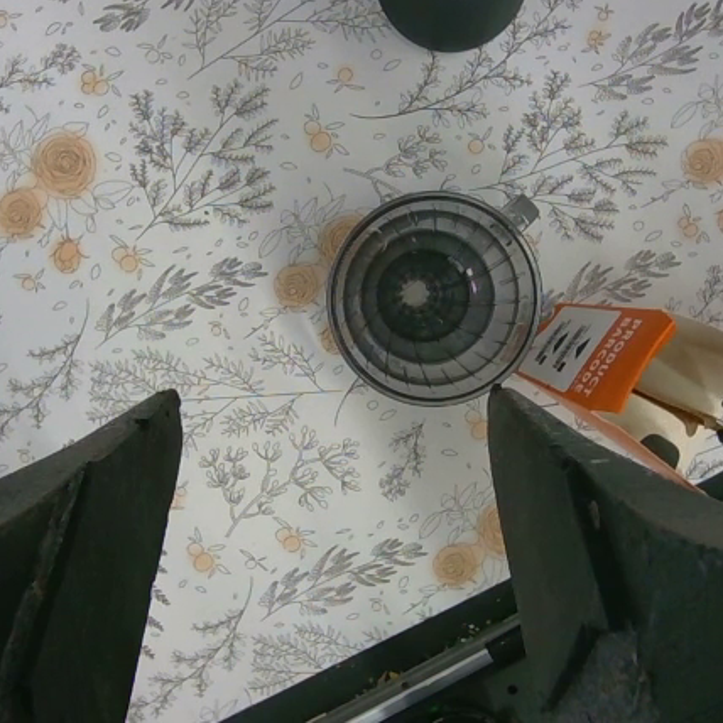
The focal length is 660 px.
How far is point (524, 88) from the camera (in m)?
0.398
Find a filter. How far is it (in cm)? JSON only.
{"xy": [434, 282], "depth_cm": 39.5}
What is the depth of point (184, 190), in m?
0.403
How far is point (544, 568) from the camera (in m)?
0.109
